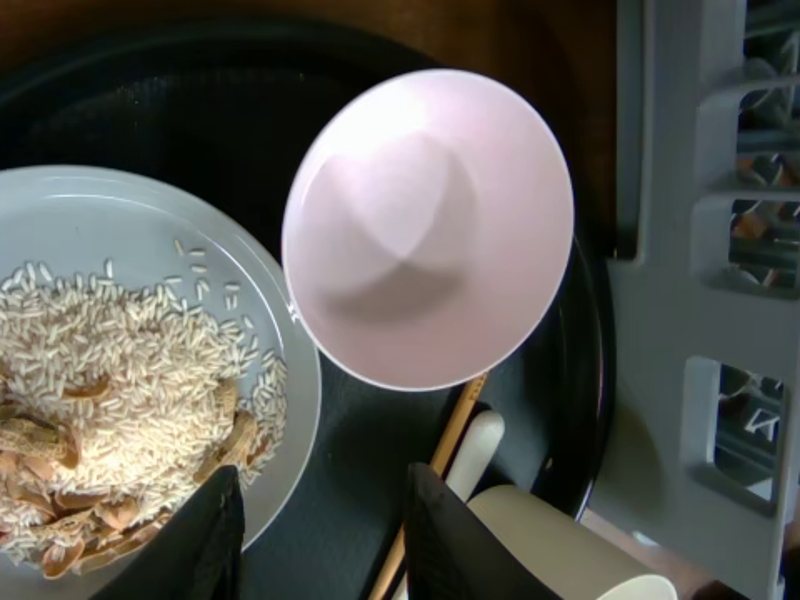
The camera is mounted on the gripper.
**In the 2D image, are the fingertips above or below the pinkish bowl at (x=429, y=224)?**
In the 2D image, the fingertips are below the pinkish bowl at (x=429, y=224).

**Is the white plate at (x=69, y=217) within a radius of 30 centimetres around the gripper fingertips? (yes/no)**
yes

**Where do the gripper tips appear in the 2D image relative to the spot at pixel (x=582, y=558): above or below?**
The gripper tips appear above the spot at pixel (x=582, y=558) in the 2D image.

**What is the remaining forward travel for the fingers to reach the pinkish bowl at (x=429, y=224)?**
0.168 metres along the approach axis.

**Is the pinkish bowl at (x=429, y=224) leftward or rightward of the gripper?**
Right, no doubt.

